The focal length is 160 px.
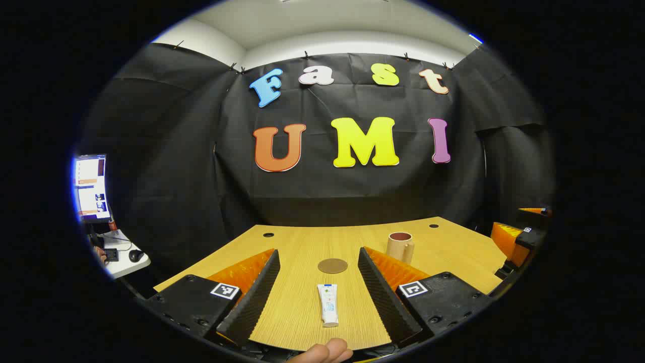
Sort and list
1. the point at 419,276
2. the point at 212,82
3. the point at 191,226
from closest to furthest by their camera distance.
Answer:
the point at 419,276, the point at 191,226, the point at 212,82

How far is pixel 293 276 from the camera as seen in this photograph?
14.34 inches

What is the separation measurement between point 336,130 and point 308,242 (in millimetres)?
636

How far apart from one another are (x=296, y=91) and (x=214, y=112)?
51.7 cm

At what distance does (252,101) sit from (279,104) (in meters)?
0.191

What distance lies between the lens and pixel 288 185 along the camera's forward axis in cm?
79.6

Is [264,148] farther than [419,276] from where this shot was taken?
Yes

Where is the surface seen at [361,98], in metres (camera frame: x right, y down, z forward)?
(0.233, -0.556, 0.785)

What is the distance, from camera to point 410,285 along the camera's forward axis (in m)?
0.065

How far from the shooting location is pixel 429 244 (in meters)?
0.476

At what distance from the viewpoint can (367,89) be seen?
0.784 metres

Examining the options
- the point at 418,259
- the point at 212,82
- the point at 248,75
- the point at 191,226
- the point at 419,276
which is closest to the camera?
the point at 419,276

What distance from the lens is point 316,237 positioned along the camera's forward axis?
0.659 meters

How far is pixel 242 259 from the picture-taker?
16.60 inches

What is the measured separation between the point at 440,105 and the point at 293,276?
1263 mm

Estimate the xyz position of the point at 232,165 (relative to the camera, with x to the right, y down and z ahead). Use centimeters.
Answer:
(-46.6, -10.4, 74.0)

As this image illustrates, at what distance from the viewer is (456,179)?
2.394 ft

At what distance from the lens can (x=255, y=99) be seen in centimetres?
81.3

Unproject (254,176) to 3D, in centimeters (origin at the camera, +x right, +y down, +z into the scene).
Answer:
(-35.1, -3.8, 78.8)

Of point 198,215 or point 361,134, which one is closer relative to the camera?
point 198,215

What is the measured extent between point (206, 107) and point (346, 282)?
1.104 metres

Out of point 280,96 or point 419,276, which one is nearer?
point 419,276

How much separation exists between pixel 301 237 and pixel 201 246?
1.750 feet
